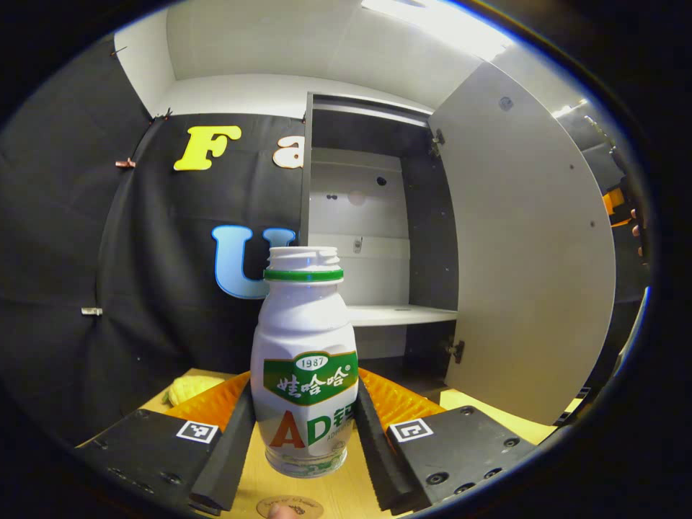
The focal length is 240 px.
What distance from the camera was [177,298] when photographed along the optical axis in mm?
660

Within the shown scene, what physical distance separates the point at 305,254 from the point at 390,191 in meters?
0.77

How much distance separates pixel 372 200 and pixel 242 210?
19.19 inches

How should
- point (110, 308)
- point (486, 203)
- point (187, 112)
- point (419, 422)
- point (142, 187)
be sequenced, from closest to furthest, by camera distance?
point (419, 422) < point (486, 203) < point (110, 308) < point (142, 187) < point (187, 112)

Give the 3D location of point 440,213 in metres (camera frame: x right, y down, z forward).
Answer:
(0.261, -0.138, 0.579)

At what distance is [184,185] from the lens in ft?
2.38

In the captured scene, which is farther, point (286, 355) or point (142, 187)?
point (142, 187)

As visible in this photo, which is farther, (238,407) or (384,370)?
(384,370)

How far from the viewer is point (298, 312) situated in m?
0.10

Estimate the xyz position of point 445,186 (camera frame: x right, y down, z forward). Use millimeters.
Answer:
(272, -215, 546)

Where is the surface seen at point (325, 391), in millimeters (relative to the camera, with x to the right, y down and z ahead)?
(-6, 67, 89)

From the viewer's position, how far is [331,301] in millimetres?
105

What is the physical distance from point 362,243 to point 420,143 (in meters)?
0.43

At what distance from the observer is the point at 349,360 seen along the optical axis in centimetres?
9.9

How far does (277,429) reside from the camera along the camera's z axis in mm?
84

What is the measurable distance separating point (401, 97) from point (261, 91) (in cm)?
113.3

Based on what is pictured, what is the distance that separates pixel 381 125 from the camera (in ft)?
1.89

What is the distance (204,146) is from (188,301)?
2.534 feet

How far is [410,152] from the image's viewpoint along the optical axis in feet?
2.40

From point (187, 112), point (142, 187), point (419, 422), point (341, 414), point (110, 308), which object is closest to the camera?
point (419, 422)

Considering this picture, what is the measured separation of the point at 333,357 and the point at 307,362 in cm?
1.2

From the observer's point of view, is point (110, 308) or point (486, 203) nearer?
point (486, 203)
